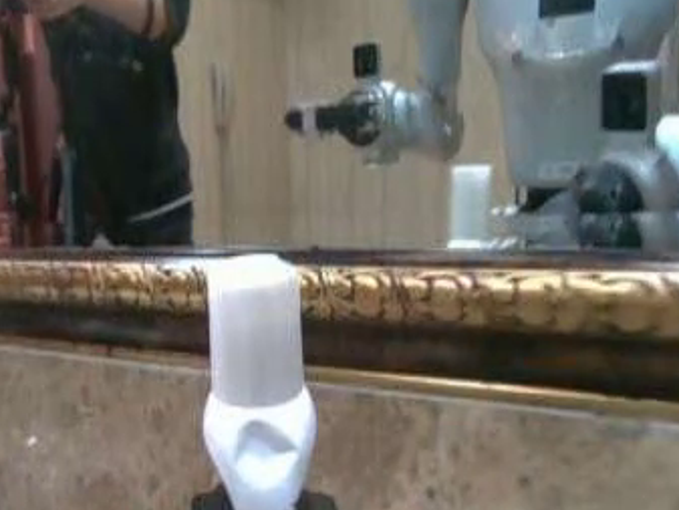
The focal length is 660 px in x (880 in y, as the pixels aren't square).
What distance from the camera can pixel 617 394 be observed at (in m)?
0.322

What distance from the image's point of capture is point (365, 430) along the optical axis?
14.32 inches

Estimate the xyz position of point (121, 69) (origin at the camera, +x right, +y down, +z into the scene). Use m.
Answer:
(-0.483, -0.310, 1.413)

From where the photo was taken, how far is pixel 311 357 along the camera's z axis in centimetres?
37.1

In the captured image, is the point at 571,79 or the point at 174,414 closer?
the point at 174,414

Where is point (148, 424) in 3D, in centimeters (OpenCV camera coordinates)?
(-12.7, 8.4, 41.8)

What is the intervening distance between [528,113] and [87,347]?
80.6 cm

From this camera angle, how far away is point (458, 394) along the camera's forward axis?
1.132ft

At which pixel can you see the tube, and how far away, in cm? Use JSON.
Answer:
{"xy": [256, 369], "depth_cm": 19.4}

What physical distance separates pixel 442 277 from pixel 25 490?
0.346 meters

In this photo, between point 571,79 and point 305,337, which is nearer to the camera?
point 305,337

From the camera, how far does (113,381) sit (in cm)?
42.4

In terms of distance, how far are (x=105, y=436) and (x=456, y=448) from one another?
0.778 ft

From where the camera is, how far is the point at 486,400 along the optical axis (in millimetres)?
340

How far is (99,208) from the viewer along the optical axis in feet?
4.840

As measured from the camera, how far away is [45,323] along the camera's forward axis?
1.439 feet

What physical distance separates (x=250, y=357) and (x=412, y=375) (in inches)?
6.88

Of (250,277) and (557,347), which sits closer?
(250,277)
